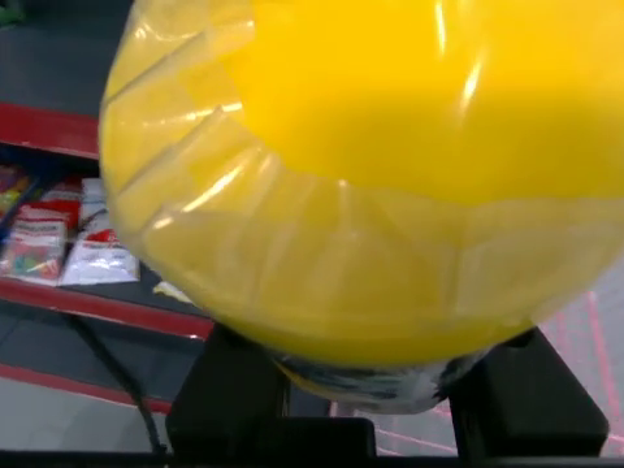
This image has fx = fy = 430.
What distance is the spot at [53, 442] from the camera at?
I'd say 1.096 metres.
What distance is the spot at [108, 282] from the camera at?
I'd say 0.786 metres.
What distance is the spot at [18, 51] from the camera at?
I'd say 0.503 metres.
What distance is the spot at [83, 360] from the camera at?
I'd say 1.131 metres.
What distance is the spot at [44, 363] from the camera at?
I'd say 1.129 metres.
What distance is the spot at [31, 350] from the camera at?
I'd say 1.143 metres.
